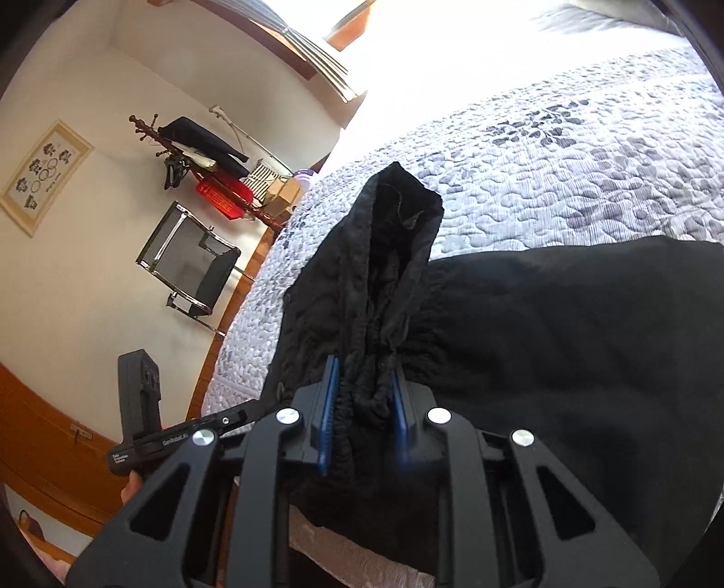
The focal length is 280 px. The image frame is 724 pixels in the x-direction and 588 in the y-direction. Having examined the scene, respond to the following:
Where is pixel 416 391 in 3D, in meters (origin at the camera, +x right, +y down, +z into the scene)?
(0.018, 0.033, 0.091)

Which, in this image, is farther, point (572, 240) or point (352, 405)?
point (572, 240)

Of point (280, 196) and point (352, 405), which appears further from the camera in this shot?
point (280, 196)

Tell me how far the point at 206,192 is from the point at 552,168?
2.170m

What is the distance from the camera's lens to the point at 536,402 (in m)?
0.112

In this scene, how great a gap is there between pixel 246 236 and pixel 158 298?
3.041 ft

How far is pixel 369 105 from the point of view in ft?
3.360

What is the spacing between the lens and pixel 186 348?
65.95 inches

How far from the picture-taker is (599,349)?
0.302ft

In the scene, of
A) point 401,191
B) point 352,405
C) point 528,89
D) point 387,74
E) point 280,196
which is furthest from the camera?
point 280,196

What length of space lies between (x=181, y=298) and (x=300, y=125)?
1706 mm

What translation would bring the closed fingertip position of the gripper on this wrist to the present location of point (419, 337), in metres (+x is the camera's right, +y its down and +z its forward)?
(0.033, -0.011, 0.040)

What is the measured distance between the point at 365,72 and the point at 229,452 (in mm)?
2056

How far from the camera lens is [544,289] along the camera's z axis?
0.125 meters

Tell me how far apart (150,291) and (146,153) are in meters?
1.109

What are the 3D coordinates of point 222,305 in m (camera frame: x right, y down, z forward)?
(-1.104, 0.064, 1.975)

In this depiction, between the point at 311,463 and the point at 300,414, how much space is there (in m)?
0.018

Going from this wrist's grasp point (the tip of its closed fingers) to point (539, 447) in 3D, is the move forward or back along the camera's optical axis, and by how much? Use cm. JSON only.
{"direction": "back", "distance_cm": 7.2}

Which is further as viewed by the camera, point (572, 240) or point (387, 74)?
point (387, 74)

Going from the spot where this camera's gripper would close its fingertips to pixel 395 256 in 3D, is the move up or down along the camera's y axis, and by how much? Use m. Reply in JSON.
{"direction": "up", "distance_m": 0.058}

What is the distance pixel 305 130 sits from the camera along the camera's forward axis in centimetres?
209.1

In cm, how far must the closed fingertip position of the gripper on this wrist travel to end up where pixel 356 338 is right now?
2.2

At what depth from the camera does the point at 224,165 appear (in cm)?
164.2

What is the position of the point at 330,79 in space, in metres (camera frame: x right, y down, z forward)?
(-0.231, -1.504, 1.477)

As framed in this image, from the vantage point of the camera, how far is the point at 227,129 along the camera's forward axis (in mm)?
1973

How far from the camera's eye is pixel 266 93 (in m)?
1.748

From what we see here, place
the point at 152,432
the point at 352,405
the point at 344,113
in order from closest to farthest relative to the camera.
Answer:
the point at 352,405 → the point at 152,432 → the point at 344,113
